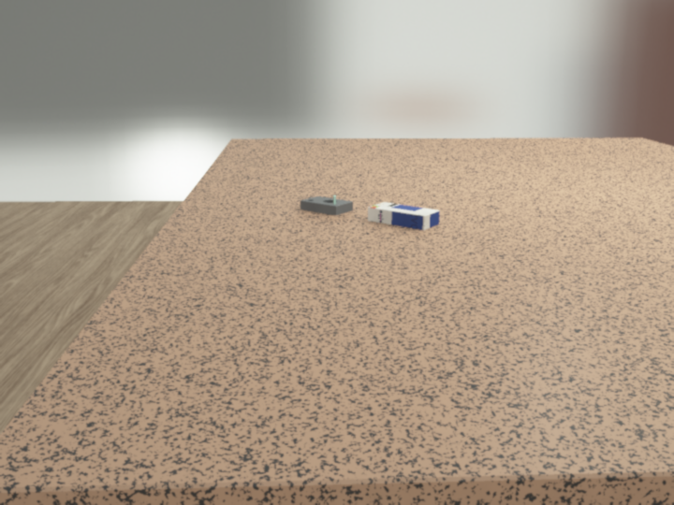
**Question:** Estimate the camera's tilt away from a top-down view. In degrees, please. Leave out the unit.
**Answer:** 74

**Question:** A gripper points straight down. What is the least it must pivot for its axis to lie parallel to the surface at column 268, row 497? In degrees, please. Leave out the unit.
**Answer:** 0

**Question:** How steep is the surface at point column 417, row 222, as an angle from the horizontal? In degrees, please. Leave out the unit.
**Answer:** 90

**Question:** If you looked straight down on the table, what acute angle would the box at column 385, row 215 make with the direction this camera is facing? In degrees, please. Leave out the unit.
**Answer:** 54

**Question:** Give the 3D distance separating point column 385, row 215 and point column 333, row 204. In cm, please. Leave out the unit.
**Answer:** 9.9

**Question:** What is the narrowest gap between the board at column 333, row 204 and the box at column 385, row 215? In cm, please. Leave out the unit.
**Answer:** 5.8

